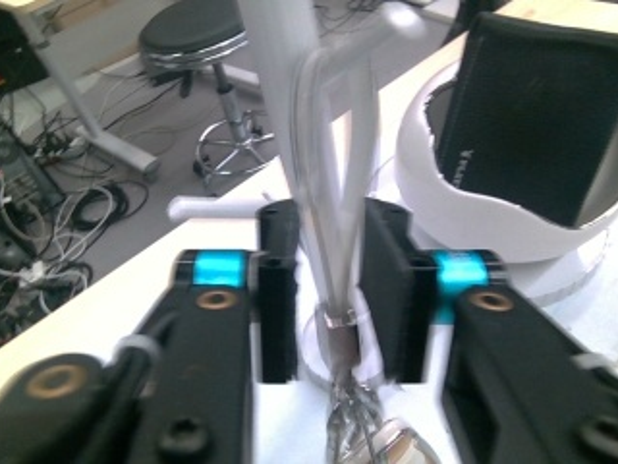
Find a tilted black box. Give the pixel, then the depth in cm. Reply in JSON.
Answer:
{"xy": [539, 116], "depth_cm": 22.7}

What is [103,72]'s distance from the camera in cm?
202.4

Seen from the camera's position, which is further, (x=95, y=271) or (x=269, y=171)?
(x=95, y=271)

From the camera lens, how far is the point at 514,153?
236 mm

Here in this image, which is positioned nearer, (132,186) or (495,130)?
(495,130)

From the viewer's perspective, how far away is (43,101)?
6.277ft

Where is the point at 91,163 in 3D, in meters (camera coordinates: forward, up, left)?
(1.543, 0.260, 0.822)

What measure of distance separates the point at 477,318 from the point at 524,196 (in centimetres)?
20.3

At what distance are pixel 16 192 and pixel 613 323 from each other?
60.80 inches

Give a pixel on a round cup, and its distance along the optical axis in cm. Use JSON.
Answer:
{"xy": [464, 211], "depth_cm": 22.5}

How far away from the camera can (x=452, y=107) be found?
0.751ft

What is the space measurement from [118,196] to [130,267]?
114.5 cm

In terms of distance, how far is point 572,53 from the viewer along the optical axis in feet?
0.70

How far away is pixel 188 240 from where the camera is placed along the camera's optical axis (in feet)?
1.18

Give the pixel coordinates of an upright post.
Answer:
(280, 87)

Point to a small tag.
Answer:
(391, 445)

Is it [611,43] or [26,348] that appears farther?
[26,348]

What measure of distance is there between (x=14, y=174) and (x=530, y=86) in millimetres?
1503

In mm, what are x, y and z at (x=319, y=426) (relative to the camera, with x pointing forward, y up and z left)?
(237, -110, -6)

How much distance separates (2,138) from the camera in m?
1.23

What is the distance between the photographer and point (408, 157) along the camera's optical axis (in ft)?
0.79
